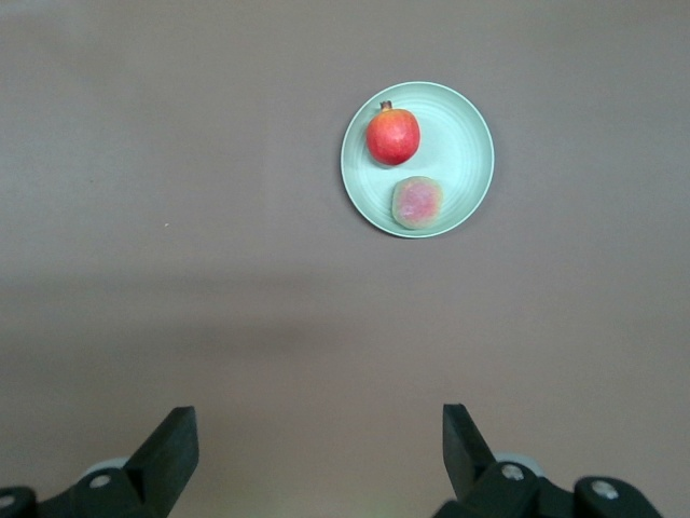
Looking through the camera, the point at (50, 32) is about 23.9 in away.
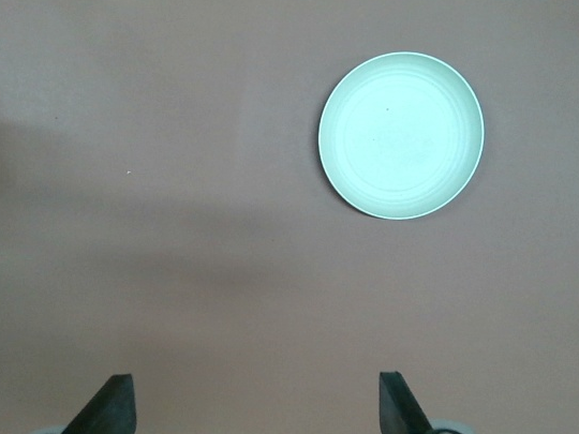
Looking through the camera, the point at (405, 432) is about 4.5 in away.
